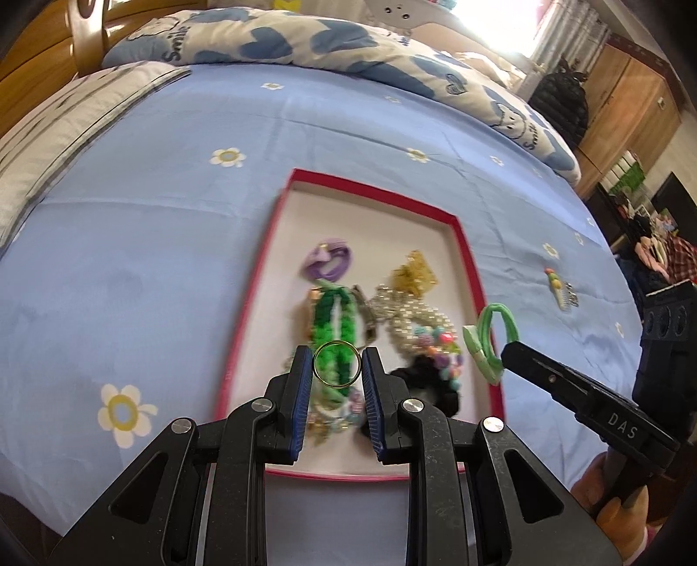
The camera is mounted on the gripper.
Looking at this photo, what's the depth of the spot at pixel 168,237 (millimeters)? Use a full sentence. Looking through the camera, the spot at pixel 168,237 is about 215 mm away.
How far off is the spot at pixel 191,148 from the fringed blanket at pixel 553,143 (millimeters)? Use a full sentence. I can't find the fringed blanket in this picture.
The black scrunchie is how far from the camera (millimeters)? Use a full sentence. The estimated depth of the black scrunchie from the camera is 192 mm.
